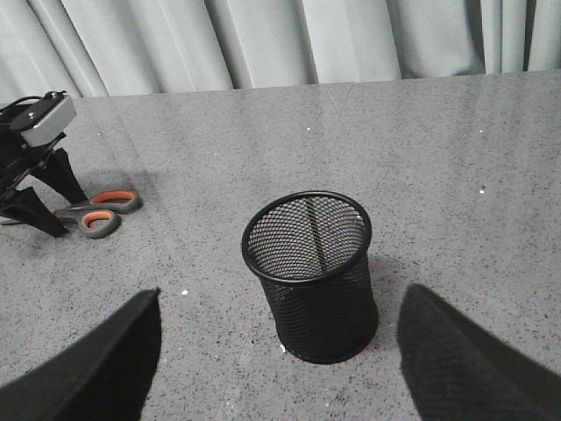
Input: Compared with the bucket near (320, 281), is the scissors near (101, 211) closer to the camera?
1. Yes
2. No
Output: 2
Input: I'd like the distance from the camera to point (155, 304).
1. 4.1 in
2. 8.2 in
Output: 1
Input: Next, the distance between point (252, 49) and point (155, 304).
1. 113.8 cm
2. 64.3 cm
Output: 2
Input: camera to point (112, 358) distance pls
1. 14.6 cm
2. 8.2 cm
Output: 2
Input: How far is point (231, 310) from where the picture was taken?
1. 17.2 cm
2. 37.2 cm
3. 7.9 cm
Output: 2
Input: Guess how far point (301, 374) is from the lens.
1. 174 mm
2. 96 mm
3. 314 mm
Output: 3
